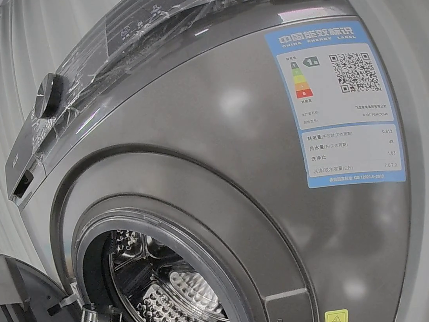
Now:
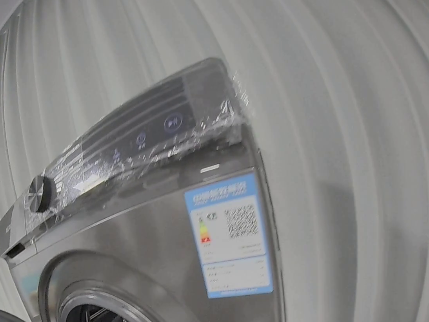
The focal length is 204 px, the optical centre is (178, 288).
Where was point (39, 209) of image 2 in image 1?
[45, 114]
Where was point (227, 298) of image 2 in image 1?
[338, 188]
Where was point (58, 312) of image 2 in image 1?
[74, 251]
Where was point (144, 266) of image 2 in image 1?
[197, 147]
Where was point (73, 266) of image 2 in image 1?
[94, 180]
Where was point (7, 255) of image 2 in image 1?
[15, 195]
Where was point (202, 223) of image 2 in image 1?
[297, 70]
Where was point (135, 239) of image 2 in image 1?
[184, 109]
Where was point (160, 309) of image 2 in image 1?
[220, 221]
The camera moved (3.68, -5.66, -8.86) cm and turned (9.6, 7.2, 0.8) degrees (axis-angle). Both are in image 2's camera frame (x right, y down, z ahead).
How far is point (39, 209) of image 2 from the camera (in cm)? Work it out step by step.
In image 1: (45, 114)
Lens distortion: too large to triangulate
Depth ~ 26.2 cm
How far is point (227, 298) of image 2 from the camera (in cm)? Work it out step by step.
In image 1: (338, 188)
Lens distortion: too large to triangulate
Depth ~ 21.3 cm
